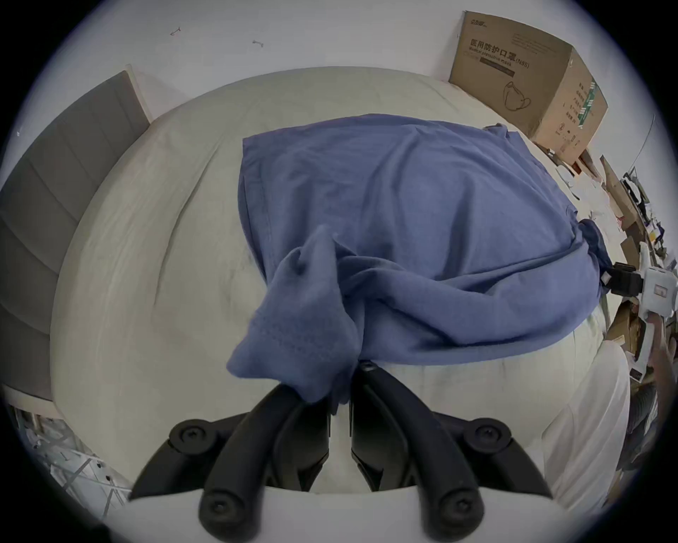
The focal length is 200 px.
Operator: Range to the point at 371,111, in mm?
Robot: ~285 millimeters
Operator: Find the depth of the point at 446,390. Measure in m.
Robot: ~0.113 meters
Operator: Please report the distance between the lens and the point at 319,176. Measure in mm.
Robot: ~195 millimeters
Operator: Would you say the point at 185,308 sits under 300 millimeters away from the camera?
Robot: yes
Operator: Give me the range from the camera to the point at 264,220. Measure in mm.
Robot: ~171 millimeters
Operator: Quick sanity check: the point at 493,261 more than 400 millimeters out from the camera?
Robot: no
